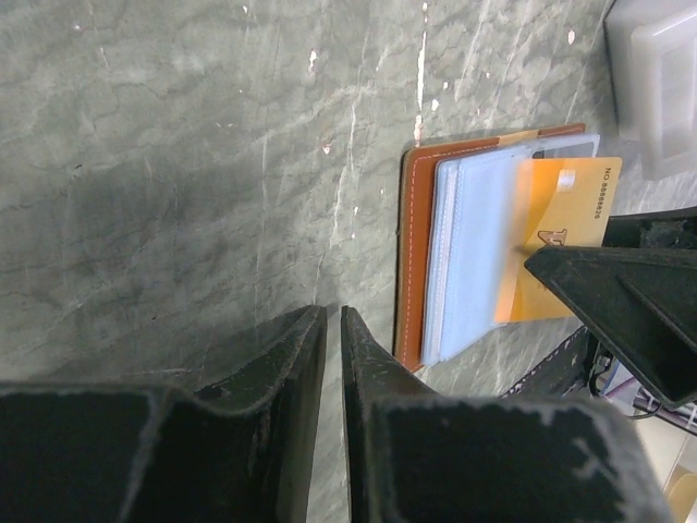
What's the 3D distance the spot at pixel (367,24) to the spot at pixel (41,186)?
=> About 0.099 metres, straight-line.
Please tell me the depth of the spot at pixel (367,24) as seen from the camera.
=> Looks like 0.129 metres.
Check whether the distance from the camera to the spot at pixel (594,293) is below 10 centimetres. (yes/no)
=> no
